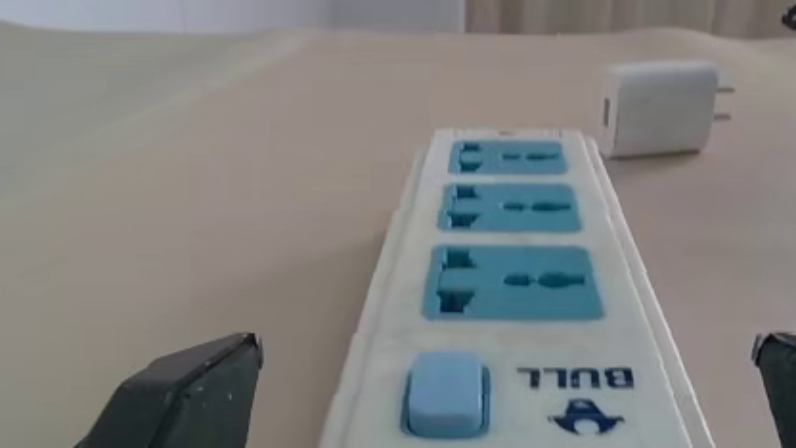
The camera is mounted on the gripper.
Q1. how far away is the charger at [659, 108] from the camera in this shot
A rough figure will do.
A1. ~32 centimeters

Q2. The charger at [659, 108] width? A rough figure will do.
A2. ~5 centimeters

